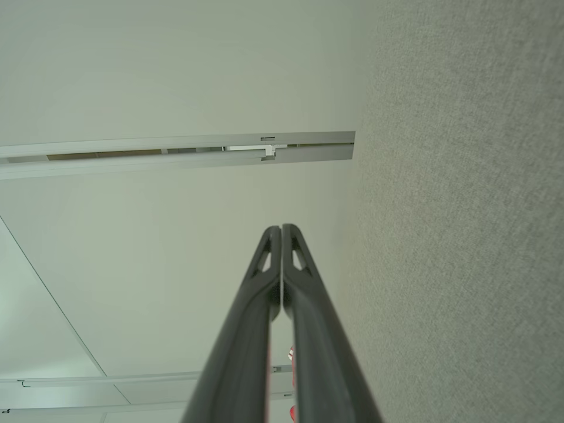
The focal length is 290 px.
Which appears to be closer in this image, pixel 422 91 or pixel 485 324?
pixel 485 324

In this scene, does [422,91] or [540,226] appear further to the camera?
[422,91]

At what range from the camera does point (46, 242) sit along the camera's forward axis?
0.78m

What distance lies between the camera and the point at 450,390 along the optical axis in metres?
0.21

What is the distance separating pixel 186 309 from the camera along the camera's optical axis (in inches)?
39.14

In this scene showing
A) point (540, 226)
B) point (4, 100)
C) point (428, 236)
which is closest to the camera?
point (540, 226)

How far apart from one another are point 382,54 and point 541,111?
0.21m

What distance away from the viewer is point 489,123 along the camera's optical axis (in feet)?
0.54

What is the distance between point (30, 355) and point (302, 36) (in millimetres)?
1441

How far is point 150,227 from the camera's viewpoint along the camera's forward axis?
80.2 cm

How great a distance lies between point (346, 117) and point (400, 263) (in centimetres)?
51.7

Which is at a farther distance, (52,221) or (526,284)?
(52,221)

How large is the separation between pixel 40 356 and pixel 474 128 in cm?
149.8

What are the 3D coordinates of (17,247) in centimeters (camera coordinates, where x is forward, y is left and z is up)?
(78.0, 75.1, -10.2)

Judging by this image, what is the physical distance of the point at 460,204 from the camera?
190 millimetres

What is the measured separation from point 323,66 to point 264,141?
0.707ft

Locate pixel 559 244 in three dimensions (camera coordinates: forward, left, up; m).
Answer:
(0.130, -0.125, -0.015)

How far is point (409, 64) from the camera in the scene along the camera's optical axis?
246mm

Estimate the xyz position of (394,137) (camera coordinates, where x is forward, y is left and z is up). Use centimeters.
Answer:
(27.6, -10.7, 7.0)

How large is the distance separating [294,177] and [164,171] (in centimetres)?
33.4

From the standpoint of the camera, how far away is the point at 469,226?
18.3 cm

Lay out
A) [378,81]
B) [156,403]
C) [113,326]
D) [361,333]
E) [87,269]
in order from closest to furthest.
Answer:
1. [378,81]
2. [361,333]
3. [87,269]
4. [113,326]
5. [156,403]

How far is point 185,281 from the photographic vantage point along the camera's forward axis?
3.031ft
